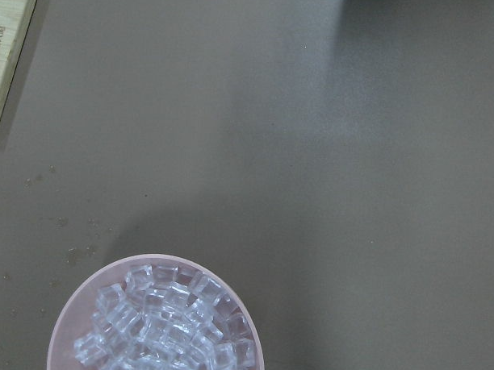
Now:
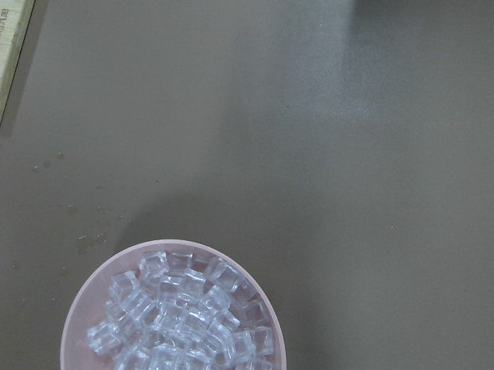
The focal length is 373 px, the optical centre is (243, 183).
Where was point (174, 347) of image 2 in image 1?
[158, 359]
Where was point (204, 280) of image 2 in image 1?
[188, 293]
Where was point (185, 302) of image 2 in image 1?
[169, 315]
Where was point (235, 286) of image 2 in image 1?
[217, 300]
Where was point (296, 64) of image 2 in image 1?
[281, 83]
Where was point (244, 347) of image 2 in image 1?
[226, 359]
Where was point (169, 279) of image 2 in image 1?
[155, 292]
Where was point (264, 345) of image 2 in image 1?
[246, 357]
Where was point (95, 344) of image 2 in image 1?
[81, 355]
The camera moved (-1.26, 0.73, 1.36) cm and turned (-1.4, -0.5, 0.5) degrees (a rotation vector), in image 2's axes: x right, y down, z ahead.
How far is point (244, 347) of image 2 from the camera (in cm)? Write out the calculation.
In image 1: (226, 359)
Lens distortion: small
Without the rotation = (226, 359) rotated by (1.4, 0.5, -0.5) degrees = (231, 348)
Parallax in x = 231 - 244 = -13 px
Pixels from centre = 231 - 243 = -12 px
Depth = (focal length * move right - pixels from centre * move ahead) / parallax = (373 * (-1.26) - (-12) * 1.36) / (-13) = (-469.98 - (-16.32)) / (-13) = -453.66 / (-13) = 34.9 cm
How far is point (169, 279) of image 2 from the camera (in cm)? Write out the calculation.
In image 1: (155, 292)
Lens distortion: small
Without the rotation = (155, 292) rotated by (1.4, 0.5, -0.5) degrees = (160, 283)
Parallax in x = 160 - 169 = -9 px, too small to triangulate
Depth ≈ 36.2 cm
